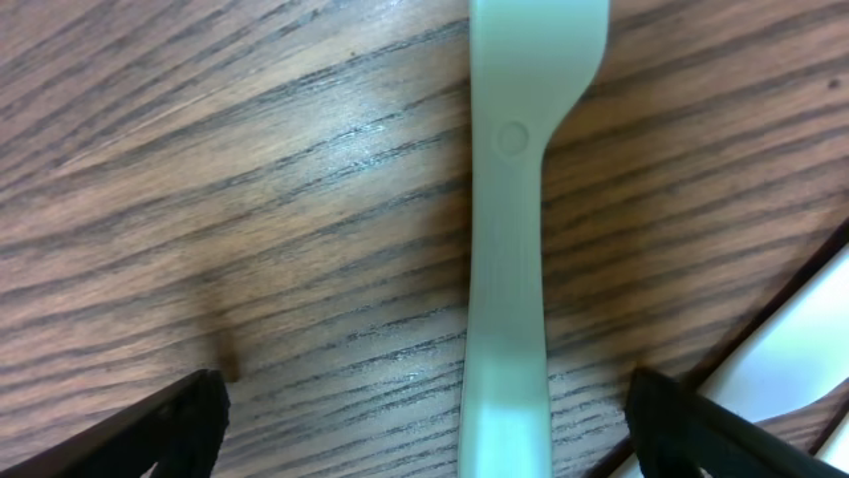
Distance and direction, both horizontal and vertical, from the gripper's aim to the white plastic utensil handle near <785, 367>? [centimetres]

Right 7.6cm / up 1.0cm.

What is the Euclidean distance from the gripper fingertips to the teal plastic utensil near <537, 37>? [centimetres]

Approximately 7.5cm.

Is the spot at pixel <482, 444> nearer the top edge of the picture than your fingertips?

No.

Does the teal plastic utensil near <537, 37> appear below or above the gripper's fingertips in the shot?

Above.

